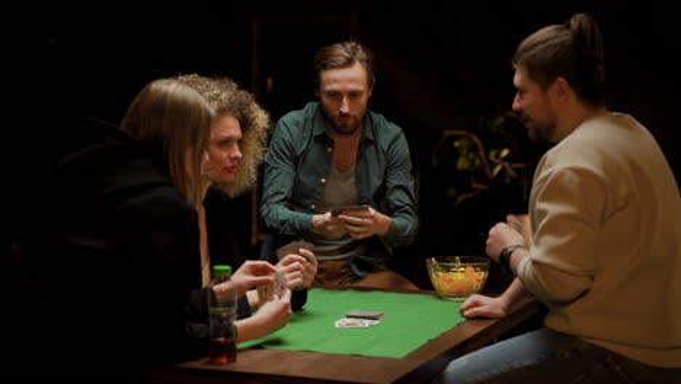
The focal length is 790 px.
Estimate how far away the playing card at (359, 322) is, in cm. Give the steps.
Opposite edges: (334, 322), (379, 322)
True span ~ 14.5 cm
Apparent span = 379 - 334 = 45 px
Distance from the camera = focal length * true span / apparent span = 790 * 14.5 / 45 = 254.6 cm
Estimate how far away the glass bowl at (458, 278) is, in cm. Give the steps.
Opposite edges: (426, 266), (490, 266)
True span ~ 24.9 cm
Apparent span = 490 - 426 = 64 px
Distance from the camera = focal length * true span / apparent span = 790 * 24.9 / 64 = 307.4 cm
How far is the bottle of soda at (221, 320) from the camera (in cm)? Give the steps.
Opposite edges: (223, 264), (223, 364)
True span ~ 26.3 cm
Apparent span = 364 - 264 = 100 px
Distance from the camera = focal length * true span / apparent span = 790 * 26.3 / 100 = 207.8 cm
